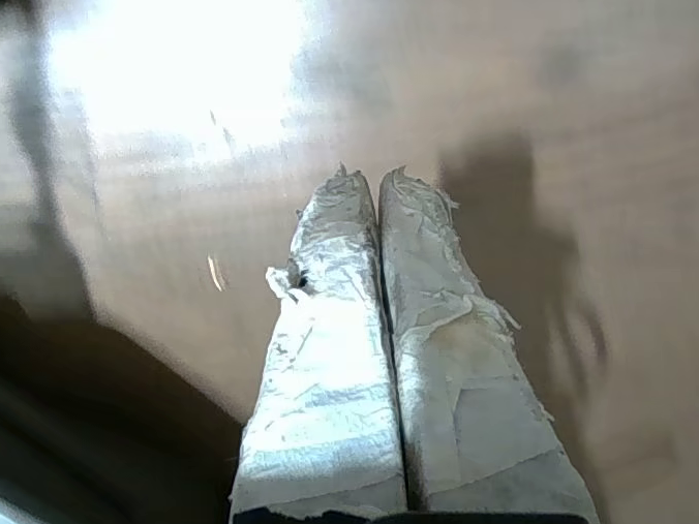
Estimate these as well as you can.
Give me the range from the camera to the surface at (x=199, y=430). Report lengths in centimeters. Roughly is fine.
59
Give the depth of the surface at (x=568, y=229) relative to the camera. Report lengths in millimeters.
550
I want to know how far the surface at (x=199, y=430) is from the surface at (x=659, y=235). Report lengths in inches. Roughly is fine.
17
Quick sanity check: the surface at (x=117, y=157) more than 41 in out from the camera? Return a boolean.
False
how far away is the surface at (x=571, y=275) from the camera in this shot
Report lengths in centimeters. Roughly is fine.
56
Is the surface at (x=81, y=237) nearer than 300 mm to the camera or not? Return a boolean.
False
